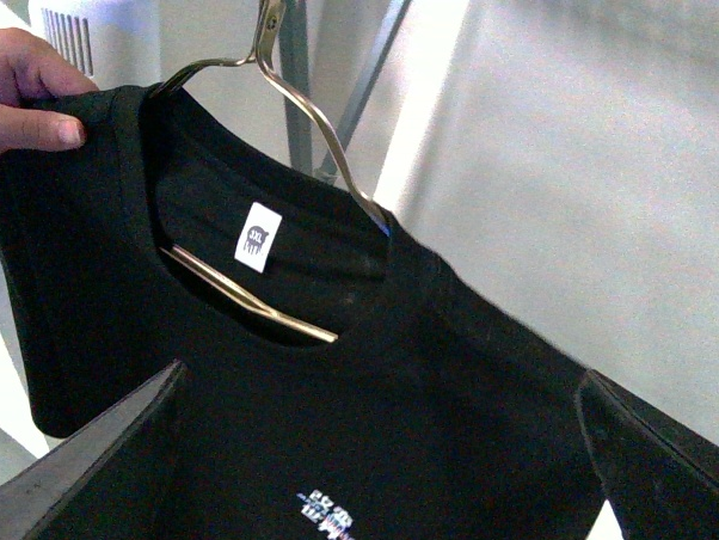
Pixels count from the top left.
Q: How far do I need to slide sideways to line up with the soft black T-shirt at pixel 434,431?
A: 3.8 centimeters right.
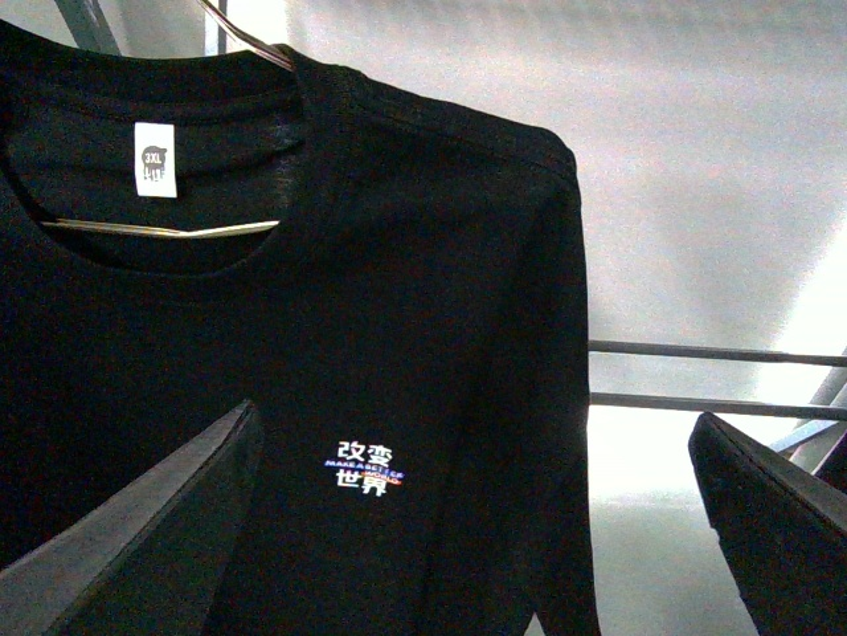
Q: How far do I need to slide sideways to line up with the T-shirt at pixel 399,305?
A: 2.2 centimeters left.
